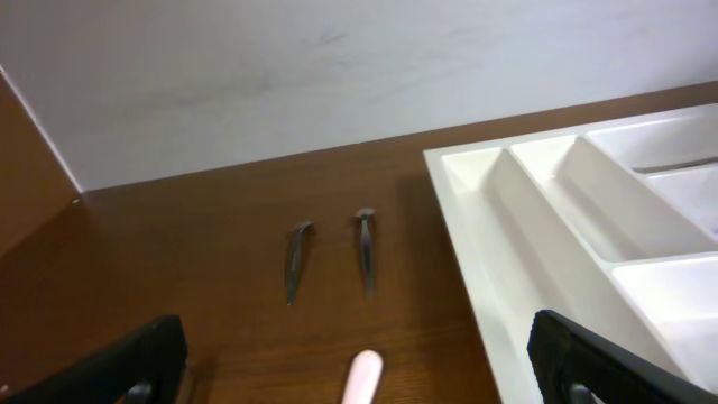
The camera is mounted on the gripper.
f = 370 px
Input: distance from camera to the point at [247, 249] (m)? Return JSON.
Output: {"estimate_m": 0.420}
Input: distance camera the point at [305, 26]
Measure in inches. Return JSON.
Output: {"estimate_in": 20.8}
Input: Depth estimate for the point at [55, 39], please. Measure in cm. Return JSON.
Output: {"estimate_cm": 53.7}
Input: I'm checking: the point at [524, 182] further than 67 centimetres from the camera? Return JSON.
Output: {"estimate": false}
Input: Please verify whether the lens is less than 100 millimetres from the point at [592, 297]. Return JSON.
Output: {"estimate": false}
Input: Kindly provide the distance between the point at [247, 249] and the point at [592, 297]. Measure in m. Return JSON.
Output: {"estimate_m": 0.338}
